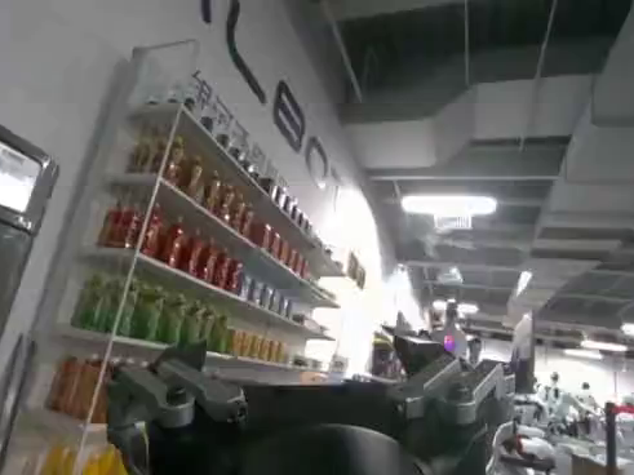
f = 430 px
Depth order question: does the spot at pixel column 617, row 127 come after the spot at pixel column 110, row 287 going away from the camera? -> Yes.
At what distance from the camera does the spot at pixel column 531, row 57 appear? -> 460 cm.
Which one is deeper in the image, the spot at pixel column 71, row 416 or the spot at pixel column 417, row 156? -> The spot at pixel column 417, row 156.
